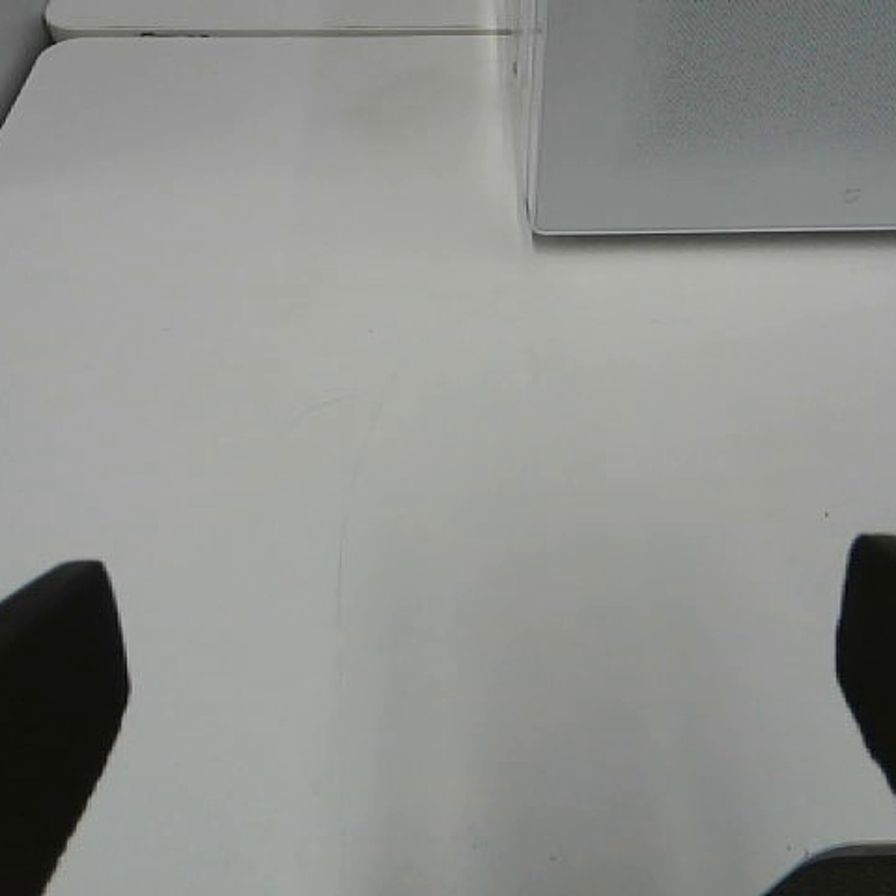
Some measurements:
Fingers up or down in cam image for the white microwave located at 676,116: up
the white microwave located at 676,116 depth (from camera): 47.7 cm
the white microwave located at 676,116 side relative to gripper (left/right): right
